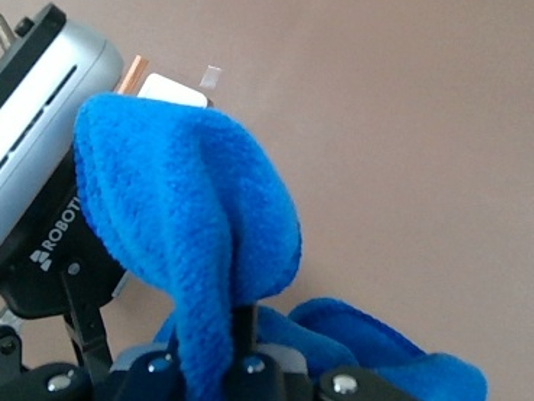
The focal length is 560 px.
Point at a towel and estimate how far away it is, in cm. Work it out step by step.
Pixel: (201, 204)
Edges: (148, 283), (299, 217)
Span in pixels = sqrt((299 - 148)^2 + (283 - 217)^2) = 165 px
Physical span: about 3.9 cm
Depth = focal length * physical span / span in pixels = 560 * 3.9 / 165 = 13.2 cm
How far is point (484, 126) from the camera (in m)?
0.54
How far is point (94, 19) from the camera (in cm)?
85.4
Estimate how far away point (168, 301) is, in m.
0.62
